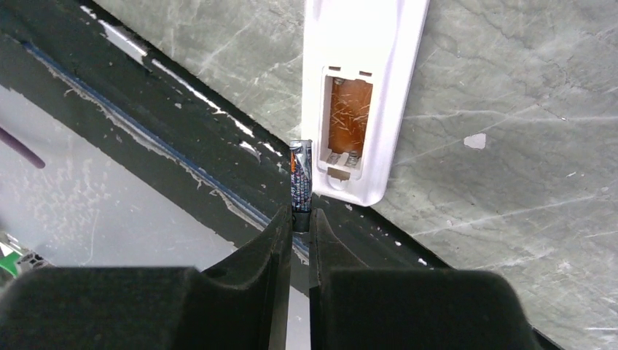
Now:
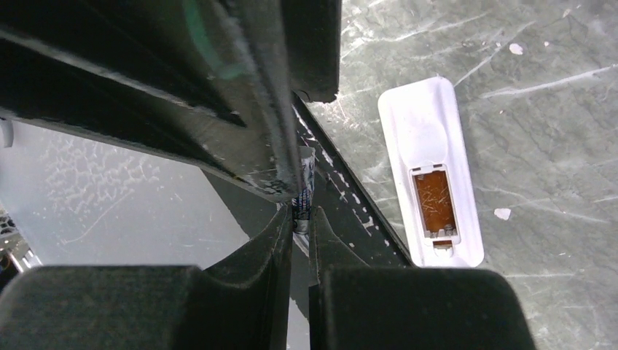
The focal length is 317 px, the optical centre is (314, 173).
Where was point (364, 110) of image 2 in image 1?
[255, 57]
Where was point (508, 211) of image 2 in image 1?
[482, 136]
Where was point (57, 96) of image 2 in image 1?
moved
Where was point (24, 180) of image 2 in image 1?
[20, 221]
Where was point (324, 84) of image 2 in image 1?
moved
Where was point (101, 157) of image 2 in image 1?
[56, 186]
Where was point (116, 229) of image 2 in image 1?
[109, 246]
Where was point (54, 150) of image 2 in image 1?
[20, 190]
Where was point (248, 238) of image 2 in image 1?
[215, 232]
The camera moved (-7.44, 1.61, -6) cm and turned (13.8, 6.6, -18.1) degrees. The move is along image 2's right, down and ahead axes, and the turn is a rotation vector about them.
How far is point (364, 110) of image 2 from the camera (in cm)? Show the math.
Match in image 1: (255, 57)
Lens distortion: small
Without the rotation = (255, 57) rotated by (-13.8, -6.6, 18.1) degrees = (248, 118)
Parallax in x = 248 - 364 = -116 px
Pixels from centre = 248 - 314 = -66 px
Depth = (focal length * move right - pixels from centre * move ahead) / parallax = (317 * (-7.44) - (-66) * (-6)) / (-116) = (-2358.48 - 396) / (-116) = -2754.48 / (-116) = 23.7 cm
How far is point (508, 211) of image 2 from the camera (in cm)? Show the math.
Match in image 1: (482, 136)
Lens distortion: small
Without the rotation = (482, 136) rotated by (-13.8, -6.6, 18.1) degrees = (432, 258)
Parallax in x = 432 - 508 = -76 px
Pixels from centre = 432 - 314 = 118 px
Depth = (focal length * move right - pixels from centre * move ahead) / parallax = (317 * (-7.44) - 118 * (-6)) / (-76) = (-2358.48 - (-708)) / (-76) = -1650.48 / (-76) = 21.7 cm
